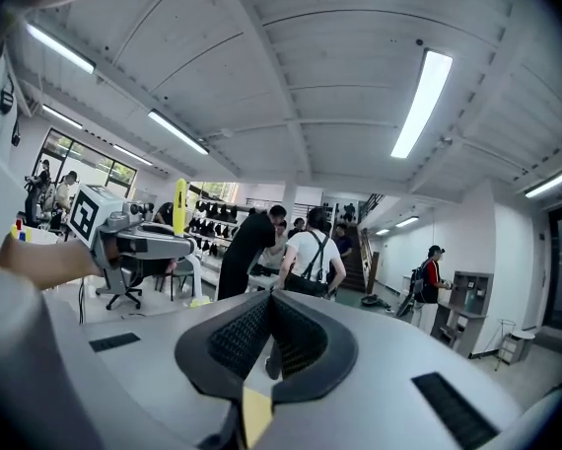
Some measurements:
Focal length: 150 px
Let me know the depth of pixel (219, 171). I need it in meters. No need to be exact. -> 3.91 meters
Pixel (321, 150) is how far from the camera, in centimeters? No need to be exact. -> 226 centimeters
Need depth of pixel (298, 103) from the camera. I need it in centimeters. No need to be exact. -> 145 centimeters
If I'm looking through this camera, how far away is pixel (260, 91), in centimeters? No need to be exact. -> 133 centimeters
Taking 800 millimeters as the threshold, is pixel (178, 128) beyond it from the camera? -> Yes
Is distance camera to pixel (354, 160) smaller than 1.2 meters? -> No
